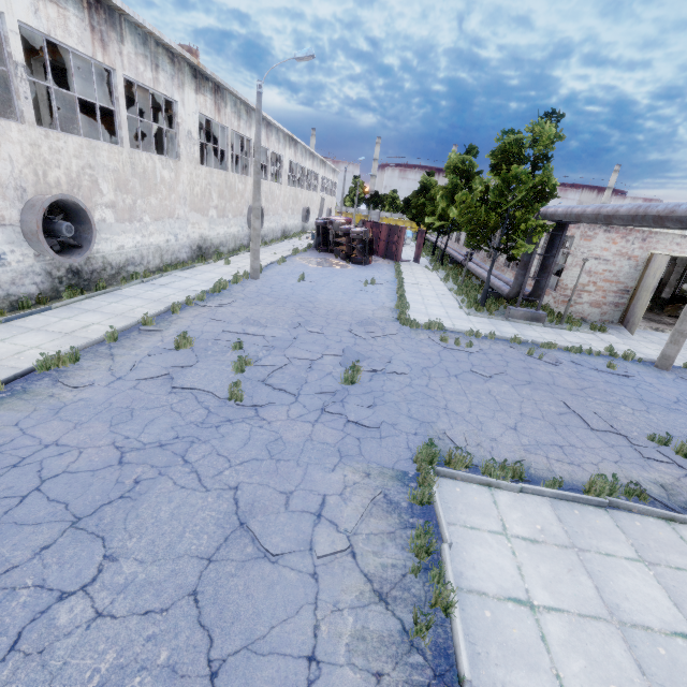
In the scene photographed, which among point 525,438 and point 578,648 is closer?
point 578,648

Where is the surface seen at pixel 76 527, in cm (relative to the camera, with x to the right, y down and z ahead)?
(-352, 243, 454)

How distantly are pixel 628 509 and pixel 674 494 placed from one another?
55.9 inches

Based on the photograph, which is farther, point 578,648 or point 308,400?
point 308,400

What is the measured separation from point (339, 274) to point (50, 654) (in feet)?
69.7

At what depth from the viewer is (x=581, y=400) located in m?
9.73

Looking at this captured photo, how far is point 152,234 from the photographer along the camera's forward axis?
656 inches

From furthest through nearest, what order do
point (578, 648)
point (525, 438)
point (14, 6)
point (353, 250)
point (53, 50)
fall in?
point (353, 250) → point (53, 50) → point (14, 6) → point (525, 438) → point (578, 648)

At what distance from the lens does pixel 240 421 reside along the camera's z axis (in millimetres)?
7047

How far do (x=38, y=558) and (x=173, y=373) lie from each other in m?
4.79

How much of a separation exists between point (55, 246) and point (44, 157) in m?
2.83

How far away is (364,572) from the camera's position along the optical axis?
444 centimetres

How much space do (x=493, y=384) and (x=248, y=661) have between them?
8750 millimetres

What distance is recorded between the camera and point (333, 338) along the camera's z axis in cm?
1195

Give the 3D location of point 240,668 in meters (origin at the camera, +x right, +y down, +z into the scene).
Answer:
(-1.02, 3.22, 3.40)

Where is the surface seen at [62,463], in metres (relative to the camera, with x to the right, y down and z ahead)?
(-4.49, 1.91, 5.49)

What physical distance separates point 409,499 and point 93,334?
386 inches

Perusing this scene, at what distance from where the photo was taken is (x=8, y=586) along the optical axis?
12.5ft

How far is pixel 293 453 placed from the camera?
6.35m

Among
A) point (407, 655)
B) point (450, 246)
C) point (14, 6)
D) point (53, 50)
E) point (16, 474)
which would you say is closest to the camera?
point (407, 655)

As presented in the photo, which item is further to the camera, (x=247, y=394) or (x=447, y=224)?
(x=447, y=224)

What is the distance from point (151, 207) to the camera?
16.3m

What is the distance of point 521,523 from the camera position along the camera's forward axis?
549 cm
